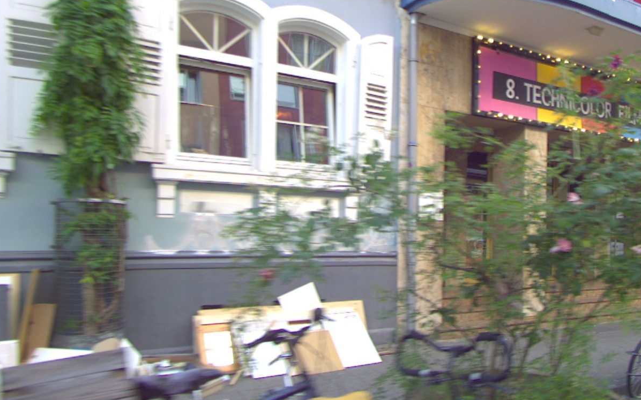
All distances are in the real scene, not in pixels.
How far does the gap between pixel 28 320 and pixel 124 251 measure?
0.97 meters

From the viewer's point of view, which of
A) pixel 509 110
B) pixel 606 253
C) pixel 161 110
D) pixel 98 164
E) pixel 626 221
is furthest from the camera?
pixel 509 110

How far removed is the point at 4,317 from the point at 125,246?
1.13 meters

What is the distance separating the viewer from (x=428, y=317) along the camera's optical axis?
683 centimetres

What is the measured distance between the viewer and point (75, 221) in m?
4.74

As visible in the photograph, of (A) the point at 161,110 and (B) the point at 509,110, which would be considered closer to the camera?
(A) the point at 161,110

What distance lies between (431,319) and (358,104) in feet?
9.31

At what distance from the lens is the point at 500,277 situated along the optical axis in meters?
2.75

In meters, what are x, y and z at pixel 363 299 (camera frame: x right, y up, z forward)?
(0.52, -1.17, 6.35)

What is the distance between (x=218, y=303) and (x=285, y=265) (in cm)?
344

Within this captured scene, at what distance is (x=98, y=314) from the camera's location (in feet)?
15.7

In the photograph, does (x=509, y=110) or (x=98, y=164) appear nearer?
(x=98, y=164)

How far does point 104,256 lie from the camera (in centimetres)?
478

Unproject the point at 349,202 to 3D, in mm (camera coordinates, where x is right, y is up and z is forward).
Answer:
(144, -13, 2546)

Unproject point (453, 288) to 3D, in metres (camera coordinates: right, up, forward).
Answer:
(0.83, -0.53, 3.22)

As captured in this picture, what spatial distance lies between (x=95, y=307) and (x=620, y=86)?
4.53 metres

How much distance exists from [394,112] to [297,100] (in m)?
1.23

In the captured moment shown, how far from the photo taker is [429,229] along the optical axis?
8.52 feet

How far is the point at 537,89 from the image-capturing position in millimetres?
2644

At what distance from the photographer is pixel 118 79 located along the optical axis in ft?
16.1

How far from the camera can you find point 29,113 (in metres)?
4.83

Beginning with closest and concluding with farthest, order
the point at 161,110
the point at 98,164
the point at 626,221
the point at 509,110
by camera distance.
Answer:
the point at 626,221, the point at 98,164, the point at 161,110, the point at 509,110

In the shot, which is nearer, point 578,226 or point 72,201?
point 578,226
